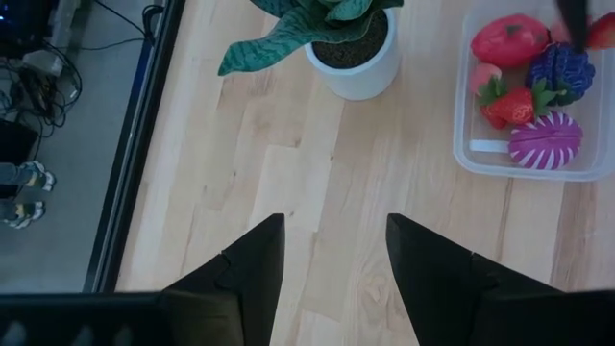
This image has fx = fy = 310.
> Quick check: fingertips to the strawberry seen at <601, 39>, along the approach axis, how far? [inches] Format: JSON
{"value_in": 6.0}
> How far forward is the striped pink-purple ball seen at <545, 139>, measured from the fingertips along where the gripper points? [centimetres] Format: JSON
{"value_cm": 17.2}
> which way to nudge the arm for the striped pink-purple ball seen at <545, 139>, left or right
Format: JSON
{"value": "right"}
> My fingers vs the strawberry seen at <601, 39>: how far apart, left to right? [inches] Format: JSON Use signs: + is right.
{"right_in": 8.0}
